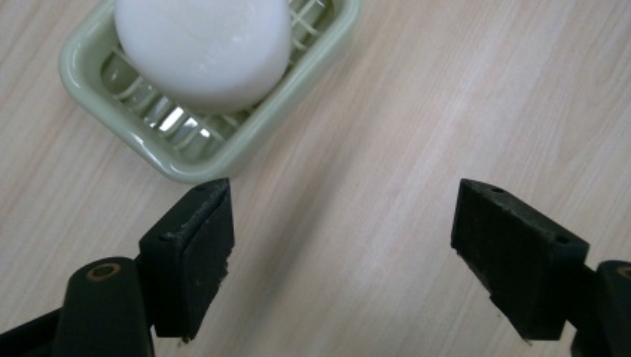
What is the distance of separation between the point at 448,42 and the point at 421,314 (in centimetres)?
15.2

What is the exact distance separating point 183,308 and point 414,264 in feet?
0.46

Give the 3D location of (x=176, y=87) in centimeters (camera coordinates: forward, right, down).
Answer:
(11.8, -5.1, -3.4)

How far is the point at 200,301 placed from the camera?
7.3cm

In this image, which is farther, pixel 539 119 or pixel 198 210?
pixel 539 119

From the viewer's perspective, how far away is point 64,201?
0.533 feet

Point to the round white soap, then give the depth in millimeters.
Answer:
[203,48], 116 millimeters

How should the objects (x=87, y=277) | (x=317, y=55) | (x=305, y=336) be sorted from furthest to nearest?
(x=305, y=336) → (x=317, y=55) → (x=87, y=277)

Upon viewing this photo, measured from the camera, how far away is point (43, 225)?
0.16 m

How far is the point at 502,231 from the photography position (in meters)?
0.08

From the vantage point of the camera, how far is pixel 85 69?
0.440ft

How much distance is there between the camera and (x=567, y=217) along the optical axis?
184mm

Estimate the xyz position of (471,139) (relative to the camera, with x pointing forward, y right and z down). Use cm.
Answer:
(17.9, 8.8, -2.2)

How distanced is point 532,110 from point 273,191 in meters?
0.15

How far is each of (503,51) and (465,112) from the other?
42mm

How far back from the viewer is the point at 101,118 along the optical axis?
0.429 feet

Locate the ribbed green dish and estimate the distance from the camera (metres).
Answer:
(223, 152), 0.138 metres

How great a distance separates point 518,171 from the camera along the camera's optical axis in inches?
7.14
